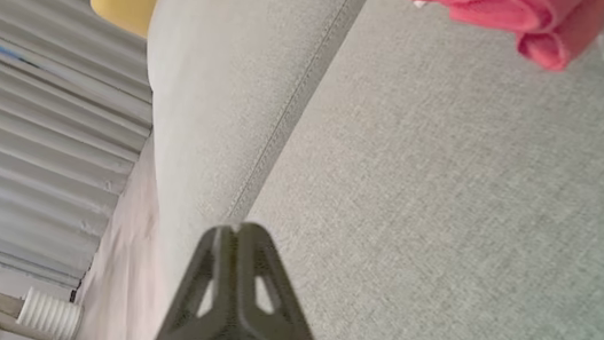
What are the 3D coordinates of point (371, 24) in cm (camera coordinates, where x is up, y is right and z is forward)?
(9.2, 4.3, 36.9)

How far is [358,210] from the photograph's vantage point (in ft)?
0.890

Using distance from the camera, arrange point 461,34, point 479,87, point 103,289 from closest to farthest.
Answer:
point 479,87 → point 461,34 → point 103,289

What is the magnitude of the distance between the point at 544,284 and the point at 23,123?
384.0 centimetres

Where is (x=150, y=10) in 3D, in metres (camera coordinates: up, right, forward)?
(0.755, -0.716, 2.637)

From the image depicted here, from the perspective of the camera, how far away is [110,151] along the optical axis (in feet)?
12.157

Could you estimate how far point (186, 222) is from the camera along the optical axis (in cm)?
65.9

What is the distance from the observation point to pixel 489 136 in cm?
21.7

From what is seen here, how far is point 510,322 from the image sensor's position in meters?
0.176

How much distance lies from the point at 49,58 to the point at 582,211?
145.95 inches

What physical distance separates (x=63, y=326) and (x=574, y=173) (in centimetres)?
349.6

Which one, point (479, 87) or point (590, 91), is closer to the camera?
point (590, 91)

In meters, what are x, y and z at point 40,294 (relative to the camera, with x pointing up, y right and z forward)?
(-0.764, -1.597, 3.259)

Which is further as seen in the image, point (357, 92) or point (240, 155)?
point (240, 155)

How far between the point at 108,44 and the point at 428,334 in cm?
360.4

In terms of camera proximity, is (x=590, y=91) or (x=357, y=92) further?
(x=357, y=92)

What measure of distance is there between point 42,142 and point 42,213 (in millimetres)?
517

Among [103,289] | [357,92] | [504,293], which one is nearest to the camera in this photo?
[504,293]

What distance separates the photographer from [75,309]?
332.3 centimetres

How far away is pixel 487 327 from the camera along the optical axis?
18.2 centimetres

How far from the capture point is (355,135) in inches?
12.14

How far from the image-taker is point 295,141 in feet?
1.377

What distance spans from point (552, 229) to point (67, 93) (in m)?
3.722
